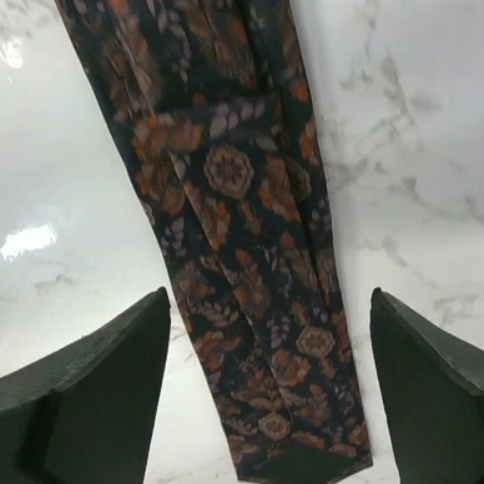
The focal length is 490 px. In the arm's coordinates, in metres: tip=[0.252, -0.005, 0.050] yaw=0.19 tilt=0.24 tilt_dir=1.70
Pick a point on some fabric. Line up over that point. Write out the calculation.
Fabric: at (181, 25)
Spot straight below the gripper: (267, 243)
Offset right in the picture: about -0.023 m
Offset up in the picture: about 0.074 m
Picture right, in the arm's axes = (cos(yaw), sin(yaw)) = (cos(0.19), sin(0.19)) = (0.982, 0.189)
Picture up, in the arm's axes = (-sin(yaw), cos(yaw)) = (-0.189, 0.982)
Move = offset right * picture right + offset up * picture up = -0.023 * (0.982, 0.189) + 0.074 * (-0.189, 0.982) = (-0.037, 0.068) m
Target = tip + move = (0.252, -0.005) + (-0.037, 0.068) = (0.215, 0.063) m
Distance to move = sqrt((-0.037)^2 + 0.068^2) = 0.077 m
Already lined up (within 0.02 m)? 0.077 >= 0.02, so no
